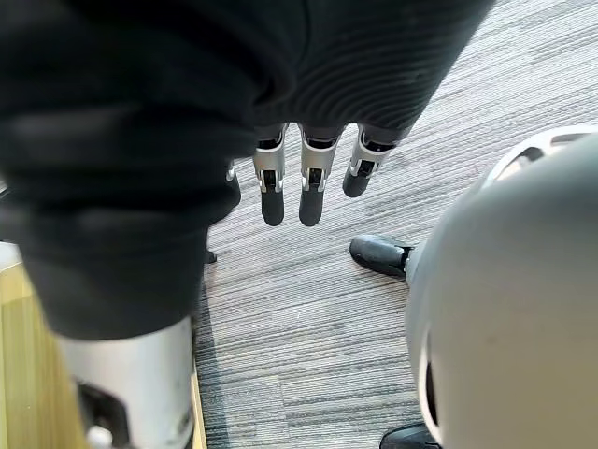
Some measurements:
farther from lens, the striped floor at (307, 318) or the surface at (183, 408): The striped floor at (307, 318)
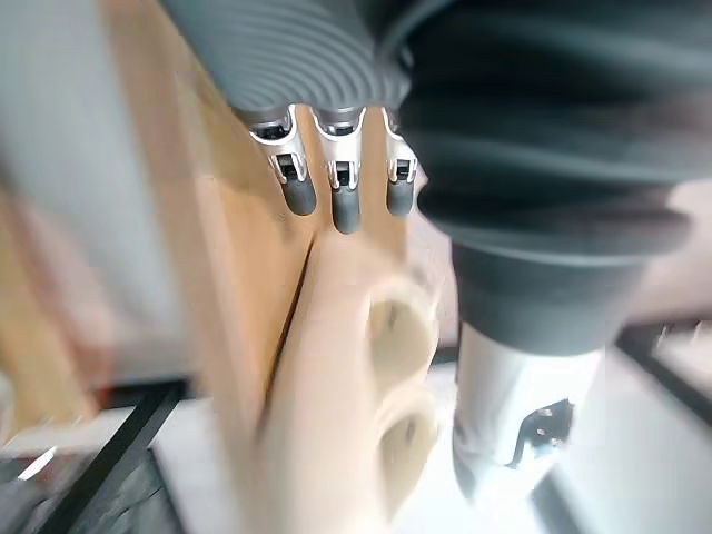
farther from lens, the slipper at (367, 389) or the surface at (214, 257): The slipper at (367, 389)
